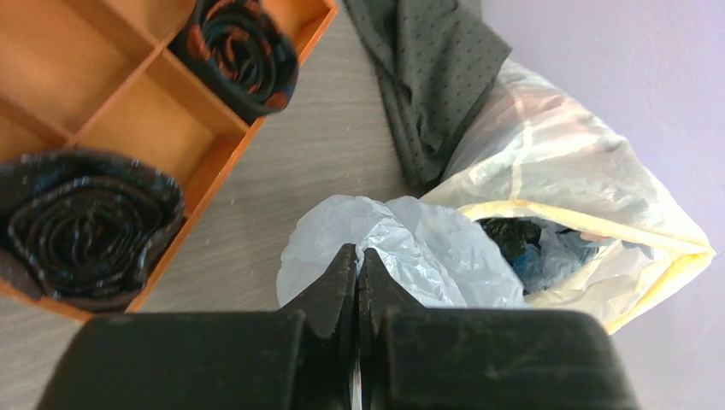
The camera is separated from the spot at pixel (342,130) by forty-four centimetres.
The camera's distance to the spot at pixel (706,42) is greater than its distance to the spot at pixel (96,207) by thirty-two centimetres.
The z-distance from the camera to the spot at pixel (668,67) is fifty-nine centimetres.
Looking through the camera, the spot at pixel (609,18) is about sixty-three centimetres away.
